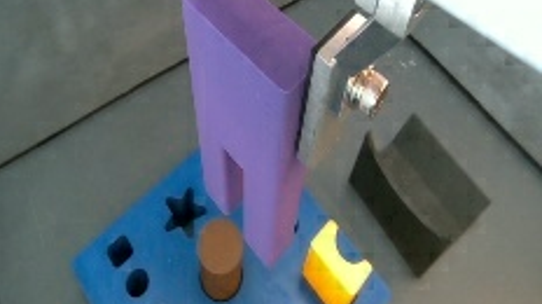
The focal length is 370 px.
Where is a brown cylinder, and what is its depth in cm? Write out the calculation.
Location: (220, 242)
Opposite edges: (202, 260), (241, 260)
Size in the image = 241 − 202 = 39 px
Real size ≈ 3.4 cm
Depth = focal length × real size / size in the image = 370 × 3.4 / 39 = 32.3 cm
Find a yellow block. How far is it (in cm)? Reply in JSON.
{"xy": [335, 281], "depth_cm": 31.9}
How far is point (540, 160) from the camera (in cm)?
48.1
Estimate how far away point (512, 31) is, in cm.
6.1
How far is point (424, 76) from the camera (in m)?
0.557
